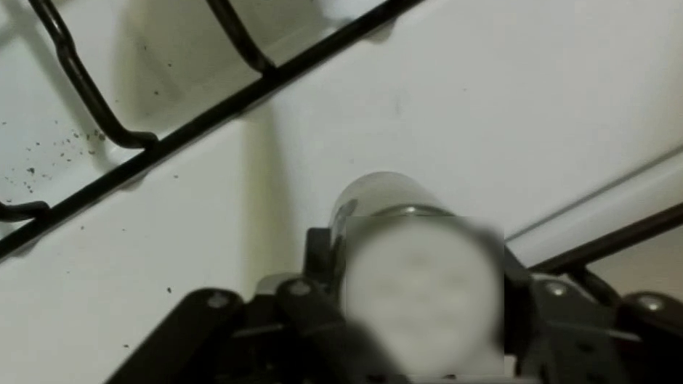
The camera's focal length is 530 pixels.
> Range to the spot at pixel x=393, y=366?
approximately 9 cm
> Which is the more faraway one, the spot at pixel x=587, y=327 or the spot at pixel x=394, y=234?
the spot at pixel x=394, y=234
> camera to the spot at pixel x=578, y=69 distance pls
approximately 21 cm
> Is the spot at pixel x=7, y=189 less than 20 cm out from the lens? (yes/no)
no
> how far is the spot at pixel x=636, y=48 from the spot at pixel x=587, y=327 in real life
approximately 14 cm
